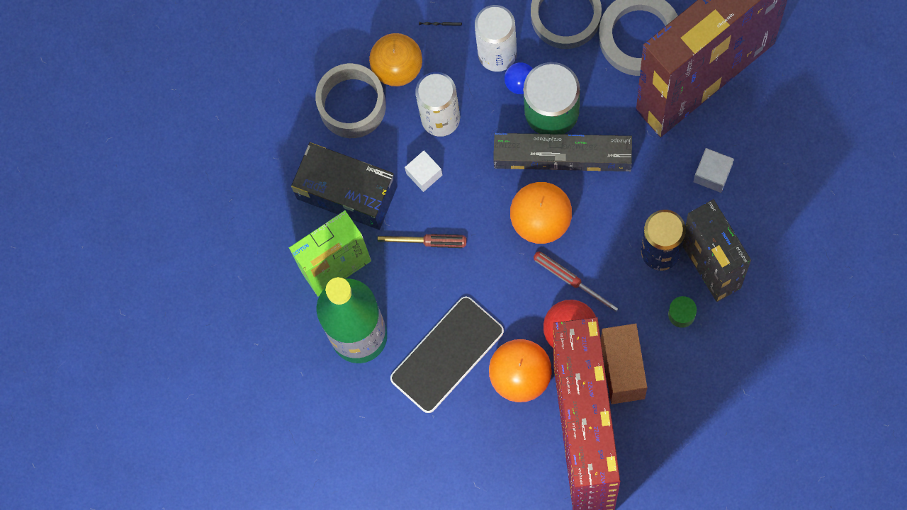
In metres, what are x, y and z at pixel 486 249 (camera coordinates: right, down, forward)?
(0.044, -0.007, 3.156)

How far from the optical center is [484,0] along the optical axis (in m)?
3.232

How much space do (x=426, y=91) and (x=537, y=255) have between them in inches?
10.56

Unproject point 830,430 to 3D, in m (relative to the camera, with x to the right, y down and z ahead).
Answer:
(0.493, 0.230, 3.082)

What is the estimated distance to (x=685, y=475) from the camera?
10.099ft

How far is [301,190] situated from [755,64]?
0.640 m

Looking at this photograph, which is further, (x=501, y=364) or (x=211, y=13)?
(x=211, y=13)

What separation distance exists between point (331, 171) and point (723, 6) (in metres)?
0.572

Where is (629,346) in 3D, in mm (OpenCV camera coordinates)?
(226, 118, 3024)

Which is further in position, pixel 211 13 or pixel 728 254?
pixel 211 13

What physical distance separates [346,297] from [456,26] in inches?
21.46

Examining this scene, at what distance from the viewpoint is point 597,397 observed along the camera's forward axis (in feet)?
9.129

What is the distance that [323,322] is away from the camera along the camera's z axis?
2.946 metres

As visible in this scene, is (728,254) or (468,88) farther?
(468,88)

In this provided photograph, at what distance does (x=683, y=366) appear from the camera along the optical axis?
310.9 cm

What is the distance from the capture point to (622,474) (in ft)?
10.111

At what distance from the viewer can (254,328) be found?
3.147m

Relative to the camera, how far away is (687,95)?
10.076 ft

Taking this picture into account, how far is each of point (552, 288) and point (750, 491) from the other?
373 millimetres

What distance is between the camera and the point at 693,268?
123.53 inches

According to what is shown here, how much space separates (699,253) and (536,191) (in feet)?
0.754
